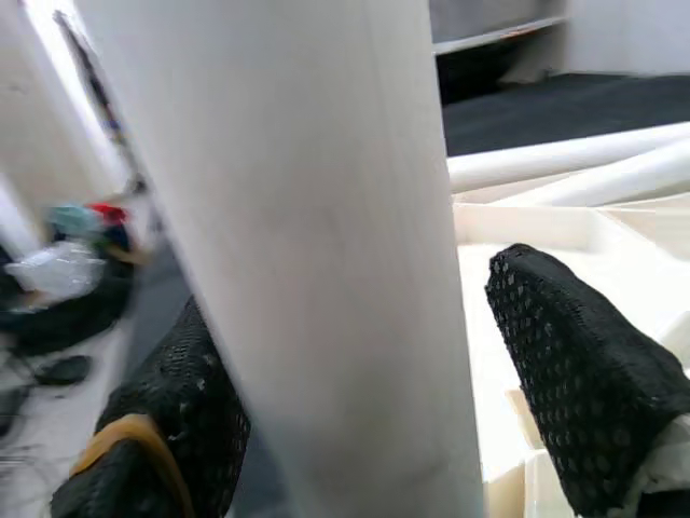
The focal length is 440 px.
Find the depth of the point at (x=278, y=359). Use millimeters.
61

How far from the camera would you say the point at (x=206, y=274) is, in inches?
2.4

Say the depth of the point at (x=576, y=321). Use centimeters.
6.8

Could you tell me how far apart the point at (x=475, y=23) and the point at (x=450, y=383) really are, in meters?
0.952

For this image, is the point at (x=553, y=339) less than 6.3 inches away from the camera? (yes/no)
Yes

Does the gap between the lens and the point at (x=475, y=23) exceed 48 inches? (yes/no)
No

